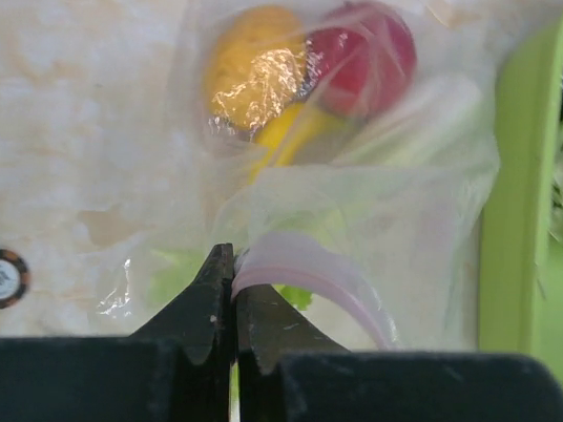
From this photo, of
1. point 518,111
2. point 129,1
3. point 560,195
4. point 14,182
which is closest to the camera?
point 14,182

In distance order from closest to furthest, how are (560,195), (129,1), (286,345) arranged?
(286,345)
(129,1)
(560,195)

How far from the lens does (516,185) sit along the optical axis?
13.91 inches

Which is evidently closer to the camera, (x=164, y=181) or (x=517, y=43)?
(x=164, y=181)

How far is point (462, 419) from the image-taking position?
33 millimetres

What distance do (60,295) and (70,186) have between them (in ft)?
0.25

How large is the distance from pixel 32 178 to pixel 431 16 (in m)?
0.34

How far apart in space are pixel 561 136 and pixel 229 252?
34.6 centimetres

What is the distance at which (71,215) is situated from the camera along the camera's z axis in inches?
11.73

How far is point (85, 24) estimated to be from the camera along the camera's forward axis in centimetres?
29.6

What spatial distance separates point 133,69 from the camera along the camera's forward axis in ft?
1.01

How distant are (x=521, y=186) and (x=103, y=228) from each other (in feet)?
0.99

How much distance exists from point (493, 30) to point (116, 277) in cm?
37.1

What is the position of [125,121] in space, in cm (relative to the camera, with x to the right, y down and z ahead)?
(-11.0, -6.3, 30.7)

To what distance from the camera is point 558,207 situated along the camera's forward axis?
39.9cm

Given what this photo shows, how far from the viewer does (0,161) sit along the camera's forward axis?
11.07 inches

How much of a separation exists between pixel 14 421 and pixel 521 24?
0.48 m

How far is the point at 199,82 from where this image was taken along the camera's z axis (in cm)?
32.3

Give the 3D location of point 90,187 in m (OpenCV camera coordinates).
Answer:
(-0.132, -0.016, 0.301)

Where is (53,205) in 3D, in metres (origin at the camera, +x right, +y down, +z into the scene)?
(-0.155, -0.004, 0.293)

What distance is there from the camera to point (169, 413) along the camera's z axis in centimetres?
3.2

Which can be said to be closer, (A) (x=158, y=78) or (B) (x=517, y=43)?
(A) (x=158, y=78)
